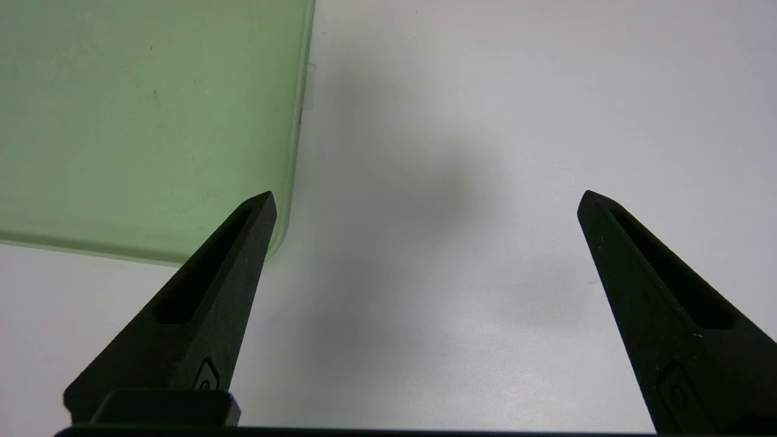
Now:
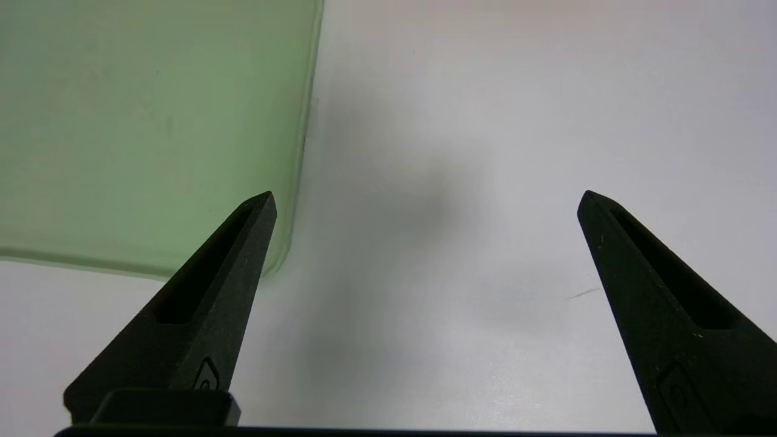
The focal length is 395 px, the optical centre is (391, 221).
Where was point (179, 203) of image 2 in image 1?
[169, 181]
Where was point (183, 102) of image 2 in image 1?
[169, 70]
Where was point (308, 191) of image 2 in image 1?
[306, 168]
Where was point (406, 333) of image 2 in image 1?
[412, 321]
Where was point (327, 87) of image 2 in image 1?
[325, 52]
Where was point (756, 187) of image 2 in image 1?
out of view
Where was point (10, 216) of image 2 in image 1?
out of view
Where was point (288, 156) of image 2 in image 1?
[284, 130]
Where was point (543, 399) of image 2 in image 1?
[558, 390]
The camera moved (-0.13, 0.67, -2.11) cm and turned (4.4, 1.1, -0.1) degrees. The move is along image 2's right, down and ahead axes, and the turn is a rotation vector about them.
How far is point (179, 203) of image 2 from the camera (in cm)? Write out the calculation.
In image 1: (169, 181)
Lens distortion: small
Corrected for the turn = (169, 181) rotated by (-4.4, -1.1, 0.1) degrees = (160, 211)
Shift in x = 160 − 179 = -19 px
Pixels from centre = 160 − 391 = -231 px
Depth = (focal length × move right − pixels from centre × move ahead) ÷ shift = (395 × (-0.13) − (-231) × (-2.11)) ÷ (-19) = (-51.35 − 487.41) ÷ (-19) = -538.76 ÷ (-19) = 28.4 cm
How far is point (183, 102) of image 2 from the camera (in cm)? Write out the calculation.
In image 1: (169, 70)
Lens distortion: small
Corrected for the turn = (169, 70) rotated by (-4.4, -1.1, 0.1) degrees = (165, 102)
Shift in x = 165 − 183 = -18 px
Pixels from centre = 165 − 391 = -226 px
Depth = (focal length × move right − pixels from centre × move ahead) ÷ shift = (395 × (-0.13) − (-226) × (-2.11)) ÷ (-18) = (-51.35 − 476.86) ÷ (-18) = -528.21 ÷ (-18) = 29.3 cm
